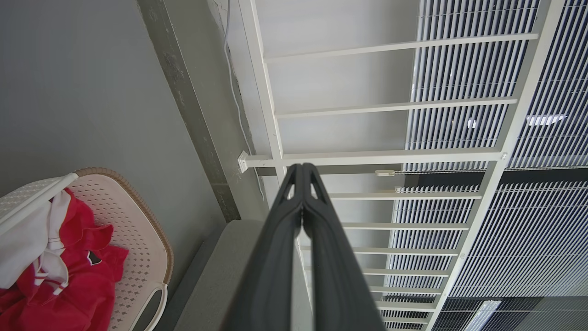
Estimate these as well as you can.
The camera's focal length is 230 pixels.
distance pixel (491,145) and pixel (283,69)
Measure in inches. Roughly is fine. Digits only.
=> 34
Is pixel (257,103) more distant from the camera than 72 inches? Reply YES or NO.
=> NO
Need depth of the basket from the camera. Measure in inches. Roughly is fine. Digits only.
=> 17
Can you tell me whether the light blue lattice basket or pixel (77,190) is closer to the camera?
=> light blue lattice basket not found
